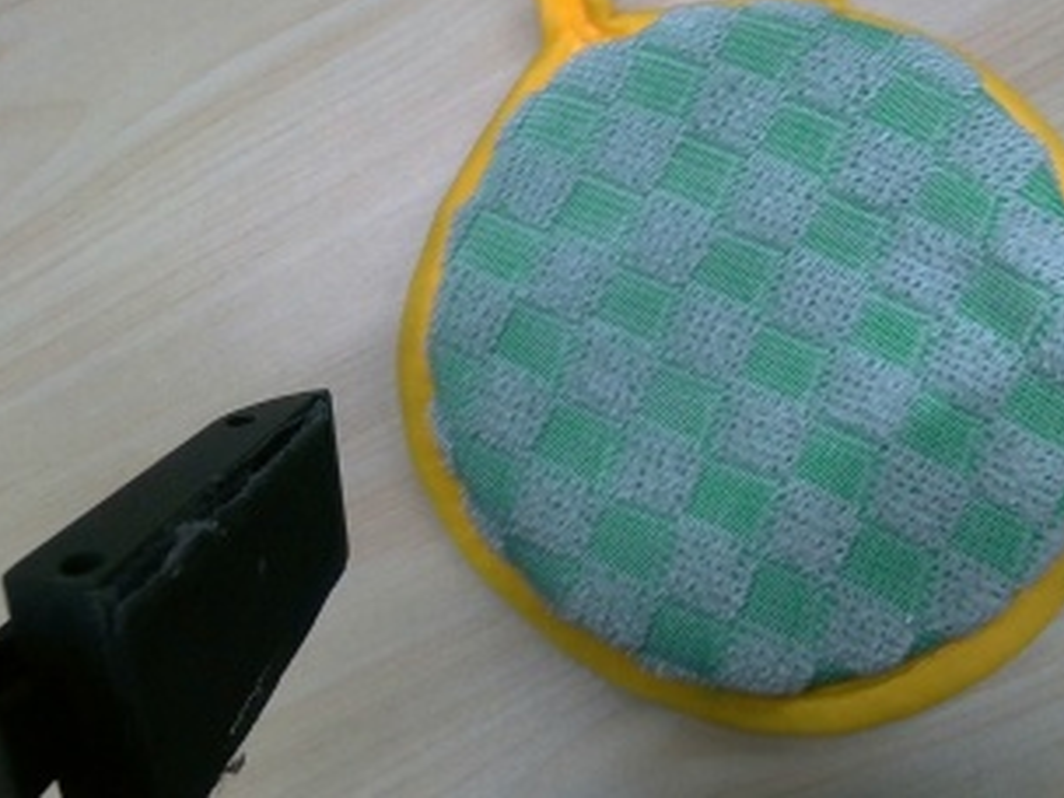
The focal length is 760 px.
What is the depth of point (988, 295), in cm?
11.0
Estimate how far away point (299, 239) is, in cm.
15.3
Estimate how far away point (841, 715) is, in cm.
12.0
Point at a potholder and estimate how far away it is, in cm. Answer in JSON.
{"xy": [778, 316], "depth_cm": 11.3}
